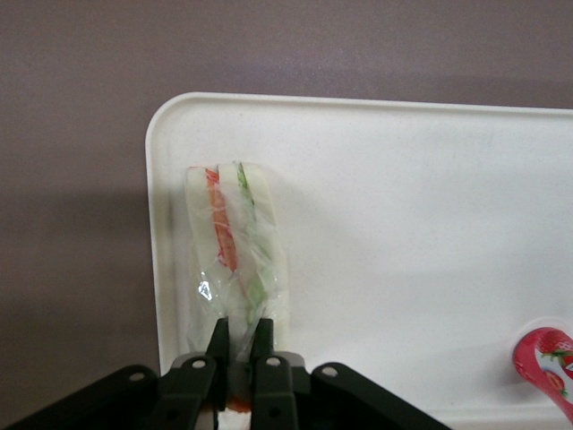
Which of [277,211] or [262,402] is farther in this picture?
[277,211]

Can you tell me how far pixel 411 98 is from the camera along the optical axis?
0.234 meters

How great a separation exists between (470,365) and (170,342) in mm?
245

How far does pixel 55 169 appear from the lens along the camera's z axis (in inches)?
8.98

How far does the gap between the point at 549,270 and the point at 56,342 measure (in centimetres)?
38.3

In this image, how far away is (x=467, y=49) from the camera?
0.229 meters

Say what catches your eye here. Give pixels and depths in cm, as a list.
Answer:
- sandwich (234,251): 18.1 cm

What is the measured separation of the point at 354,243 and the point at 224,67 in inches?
5.86

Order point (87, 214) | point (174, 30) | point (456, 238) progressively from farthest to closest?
point (456, 238)
point (87, 214)
point (174, 30)

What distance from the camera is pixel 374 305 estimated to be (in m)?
0.268

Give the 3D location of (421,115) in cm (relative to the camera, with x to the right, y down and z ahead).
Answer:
(9.0, -7.1, 23.6)

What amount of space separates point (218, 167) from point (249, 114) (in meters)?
0.040

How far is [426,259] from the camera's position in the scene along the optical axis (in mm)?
262

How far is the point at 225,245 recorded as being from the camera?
7.20 inches

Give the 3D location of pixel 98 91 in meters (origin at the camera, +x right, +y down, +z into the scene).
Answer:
(-0.121, -0.081, 0.219)

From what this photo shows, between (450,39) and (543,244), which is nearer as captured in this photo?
(450,39)

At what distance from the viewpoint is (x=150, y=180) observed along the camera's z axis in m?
0.228

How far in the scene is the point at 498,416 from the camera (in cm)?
30.4
